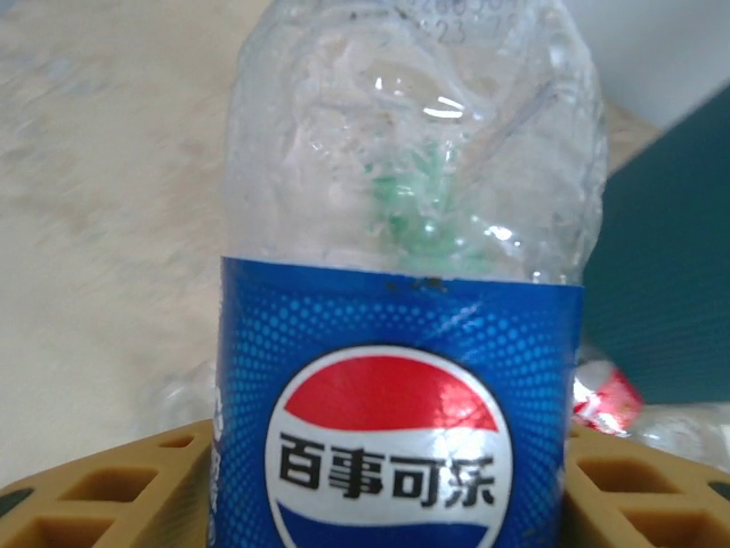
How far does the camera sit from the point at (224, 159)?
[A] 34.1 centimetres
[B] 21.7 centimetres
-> [A]
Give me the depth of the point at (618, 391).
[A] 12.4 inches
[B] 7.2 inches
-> [A]
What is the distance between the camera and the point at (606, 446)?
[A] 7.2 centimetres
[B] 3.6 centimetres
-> [A]
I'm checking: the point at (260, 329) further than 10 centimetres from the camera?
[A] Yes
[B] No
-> [B]
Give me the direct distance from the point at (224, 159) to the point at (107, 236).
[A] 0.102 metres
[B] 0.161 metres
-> [A]
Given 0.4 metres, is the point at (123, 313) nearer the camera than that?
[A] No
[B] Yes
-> [B]
